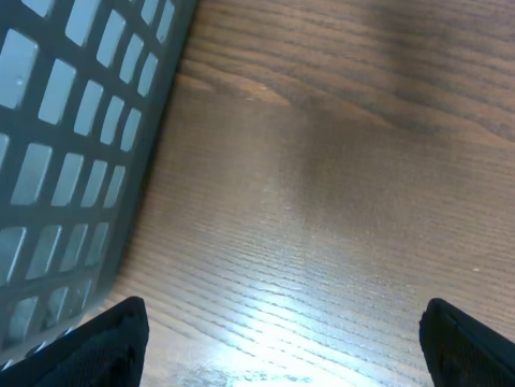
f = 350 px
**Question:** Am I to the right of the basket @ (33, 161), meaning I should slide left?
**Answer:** yes

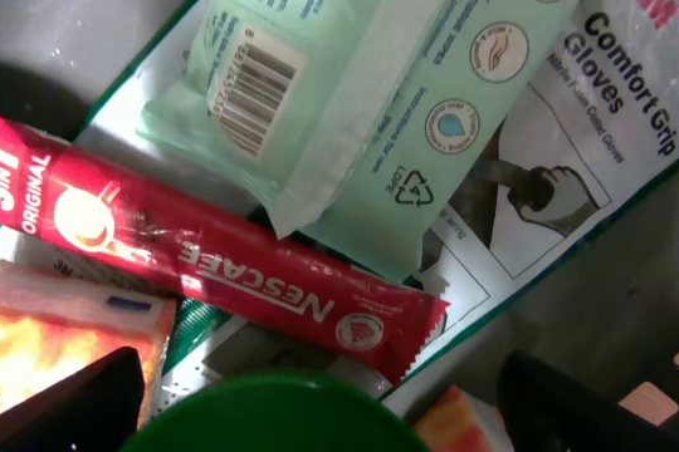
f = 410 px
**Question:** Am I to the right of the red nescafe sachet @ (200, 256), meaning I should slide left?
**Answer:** yes

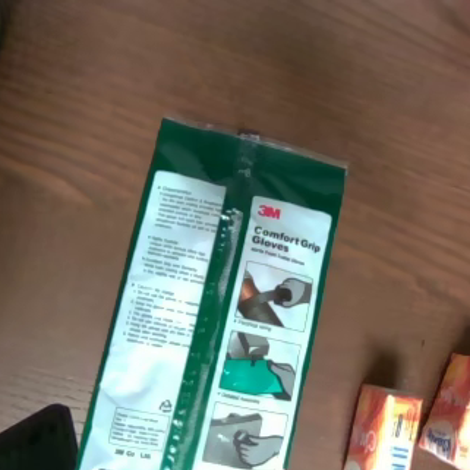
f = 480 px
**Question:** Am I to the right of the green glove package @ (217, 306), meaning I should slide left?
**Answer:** yes

